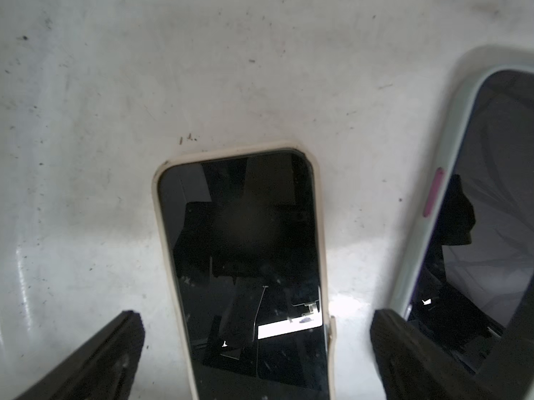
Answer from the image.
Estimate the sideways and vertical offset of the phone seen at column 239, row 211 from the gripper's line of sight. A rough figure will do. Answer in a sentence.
The in-plane displacement between the gripper axis and the phone seen at column 239, row 211 amounts to 8 millimetres to the left and 25 millimetres up.
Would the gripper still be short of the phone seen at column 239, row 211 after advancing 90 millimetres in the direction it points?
no
